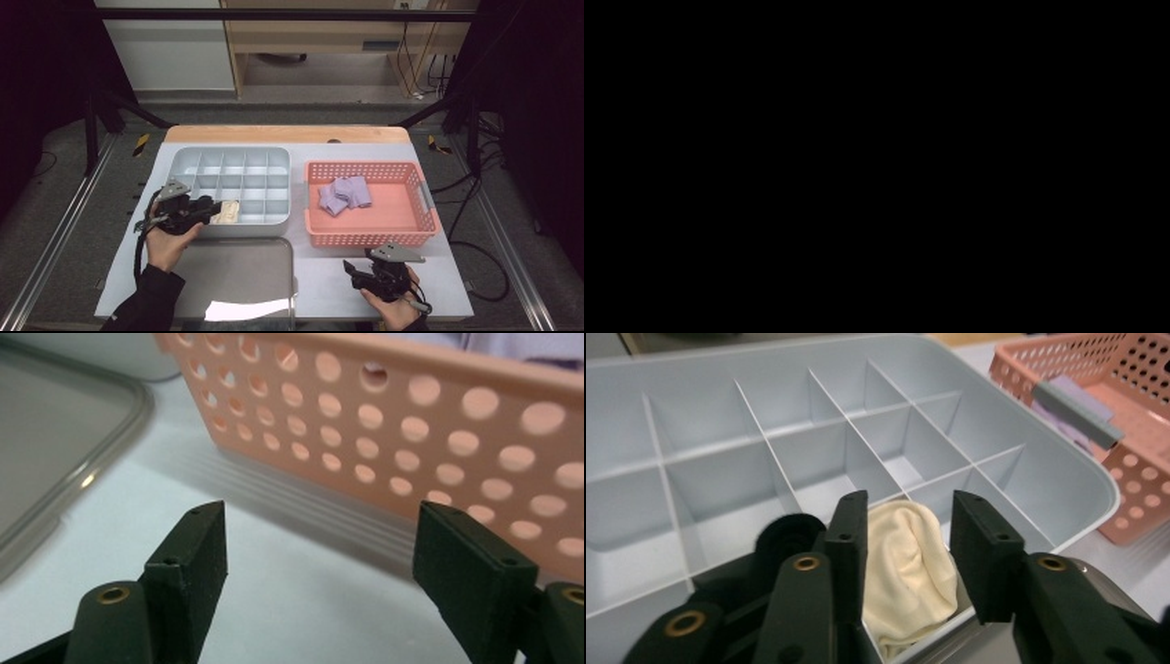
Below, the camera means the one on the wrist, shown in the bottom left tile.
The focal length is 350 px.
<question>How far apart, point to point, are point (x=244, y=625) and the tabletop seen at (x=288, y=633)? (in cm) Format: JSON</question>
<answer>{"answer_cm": 1.7}</answer>
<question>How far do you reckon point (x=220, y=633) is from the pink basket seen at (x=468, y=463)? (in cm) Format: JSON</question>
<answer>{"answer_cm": 10.8}</answer>
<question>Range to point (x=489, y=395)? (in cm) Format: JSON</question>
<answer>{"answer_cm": 9.0}</answer>
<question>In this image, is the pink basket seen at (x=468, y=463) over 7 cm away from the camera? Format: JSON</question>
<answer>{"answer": true}</answer>
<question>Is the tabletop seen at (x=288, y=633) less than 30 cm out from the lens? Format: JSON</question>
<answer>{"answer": true}</answer>
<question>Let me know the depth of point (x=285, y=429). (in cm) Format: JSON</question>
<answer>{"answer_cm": 14.7}</answer>
